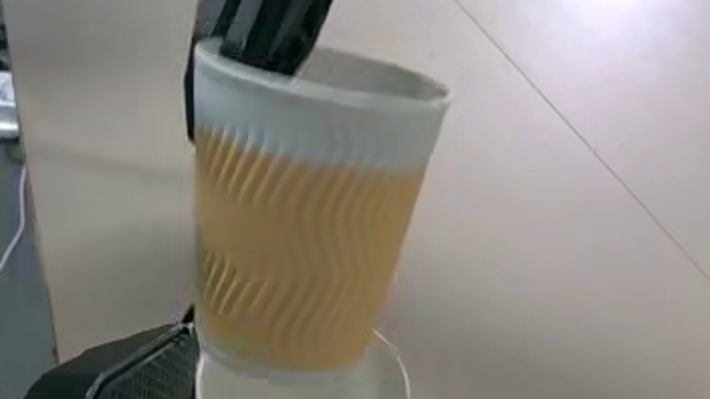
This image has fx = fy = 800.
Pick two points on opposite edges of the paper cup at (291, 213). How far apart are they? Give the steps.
Physical size ≈ 5.9 cm
Endpoints: (195, 207), (409, 221)
Size in the image = √((409 - 195)² + (221 - 207)²) = 214 px
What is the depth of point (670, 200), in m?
0.572
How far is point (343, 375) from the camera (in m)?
0.249
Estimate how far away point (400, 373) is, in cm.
27.7
